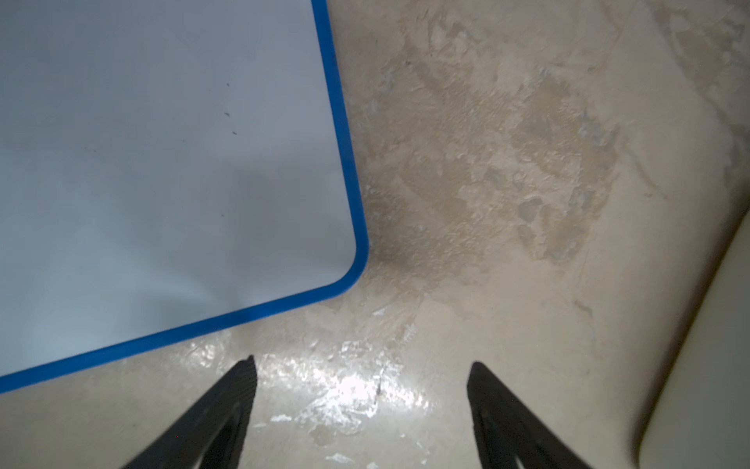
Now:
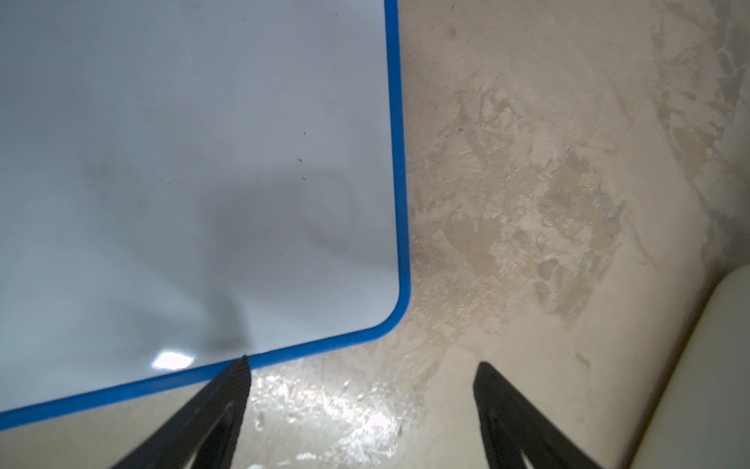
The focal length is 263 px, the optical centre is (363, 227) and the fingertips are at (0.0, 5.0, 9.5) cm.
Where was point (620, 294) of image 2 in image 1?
[623, 231]
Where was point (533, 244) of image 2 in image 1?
[510, 183]
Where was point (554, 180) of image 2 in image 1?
[527, 109]
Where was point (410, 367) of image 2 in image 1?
[381, 324]
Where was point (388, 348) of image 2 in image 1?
[354, 306]
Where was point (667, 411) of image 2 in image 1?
[690, 357]
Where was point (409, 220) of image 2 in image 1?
[358, 169]
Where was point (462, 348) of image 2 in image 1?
[438, 301]
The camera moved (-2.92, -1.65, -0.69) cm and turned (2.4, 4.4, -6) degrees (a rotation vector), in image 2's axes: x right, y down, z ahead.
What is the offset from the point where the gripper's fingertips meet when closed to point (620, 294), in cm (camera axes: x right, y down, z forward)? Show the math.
Match in image 1: (623, 231)
Lens distortion: small
With the camera's turn undone = (623, 231) rotated by (-2.4, -4.4, 6) degrees = (584, 266)
Parallax in x = 584 − 620 = -36 px
Pixels from centre = 584 − 363 = 221 px
Depth = (focal length × move right − pixels from centre × move ahead) ÷ parallax = (263 × (-2.92) − 221 × (-0.69)) ÷ (-36) = (-767.96 − (-152.49)) ÷ (-36) = -615.47 ÷ (-36) = 17.1 cm
Right of the camera ≈ 16.8 cm
Down from the camera ≈ 4.1 cm
Offset = (right, down, depth) − fingertips = (16.8, 4.1, 17.1) − (0.0, 5.0, 9.5) = (16.8, -0.9, 7.6) cm
Is that point where the fingertips would close? no
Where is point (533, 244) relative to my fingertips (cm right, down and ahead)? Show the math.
Match in image 1: (510, 183)
Lens distortion: small
With the camera's turn undone = (510, 183) rotated by (-2.4, -4.4, 6) degrees = (487, 210)
Parallax in x = 487 − 533 = -46 px
Pixels from centre = 487 − 363 = 124 px
Depth = (focal length × move right − pixels from centre × move ahead) ÷ parallax = (263 × (-2.92) − 124 × (-0.69)) ÷ (-46) = (-767.96 − (-85.56)) ÷ (-46) = -682.4 ÷ (-46) = 14.8 cm
Right of the camera = (x − centre x) × depth ÷ focal length = (533 − 363) × 14.8 ÷ 263 = 9.6 cm
Down from the camera = (y − centre y) × depth ÷ focal length = (244 − 227) × 14.8 ÷ 263 = 1.0 cm
Offset = (right, down, depth) − fingertips = (9.6, 1.0, 14.8) − (0.0, 5.0, 9.5) = (9.6, -4.0, 5.3) cm
Is that point where the fingertips would close? no
